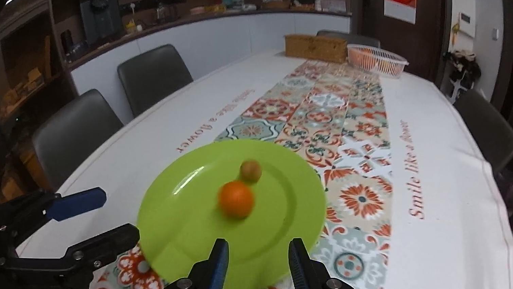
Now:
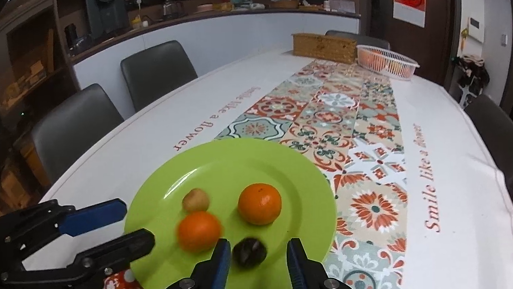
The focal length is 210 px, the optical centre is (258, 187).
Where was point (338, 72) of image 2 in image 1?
[329, 73]
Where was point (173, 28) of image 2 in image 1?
[167, 32]
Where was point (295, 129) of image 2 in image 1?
[288, 129]
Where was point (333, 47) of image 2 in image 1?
[324, 48]
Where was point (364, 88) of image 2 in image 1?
[354, 88]
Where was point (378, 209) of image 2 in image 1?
[364, 199]
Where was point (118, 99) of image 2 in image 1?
[117, 104]
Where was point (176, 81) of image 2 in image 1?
[172, 84]
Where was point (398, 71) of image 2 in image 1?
[387, 69]
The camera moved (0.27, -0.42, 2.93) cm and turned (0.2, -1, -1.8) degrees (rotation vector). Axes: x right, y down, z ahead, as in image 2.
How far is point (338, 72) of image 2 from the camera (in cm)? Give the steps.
Same point in image 1: (329, 73)
Lens distortion: too large to triangulate
Estimated depth: about 55.3 cm
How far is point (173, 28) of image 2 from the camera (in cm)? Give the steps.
Same point in image 1: (167, 32)
Lens distortion: too large to triangulate
Estimated depth: about 84.2 cm
